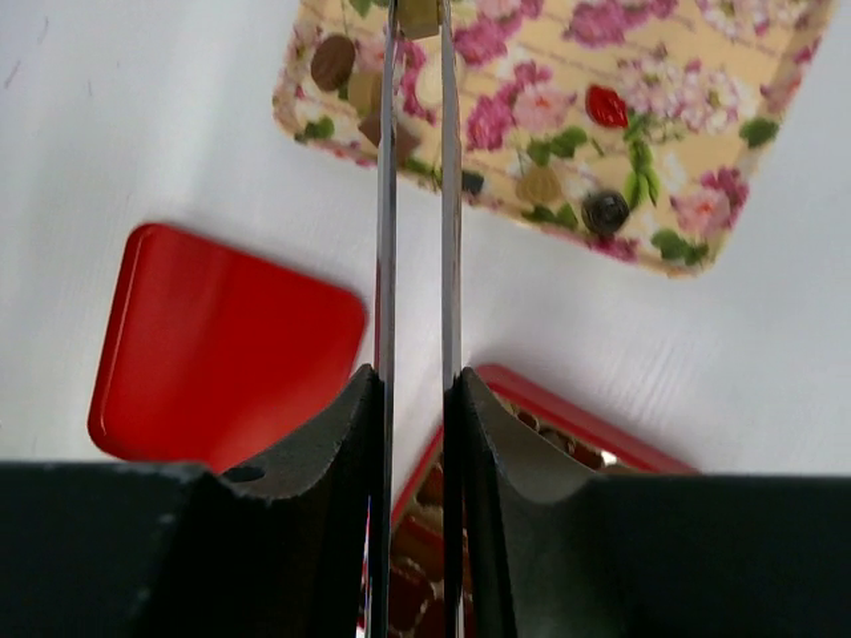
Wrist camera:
Q: Would the red lid be cut away before the middle if you cropped the photo bit by bit from its left side?
A: Yes.
Q: If this photo were rotated 90 degrees counterclockwise, would the tray at (708, 72) end up nearer the top or bottom?
A: Top.
Q: In normalised coordinates running from -1 at the right edge to +1 at the left edge, is the red lid's horizontal coordinate negative or positive?
A: Positive.
Q: Looking at this photo's reflection in a mirror, which side of the picture is the tray at (708, 72) on, left or right?
A: Left.
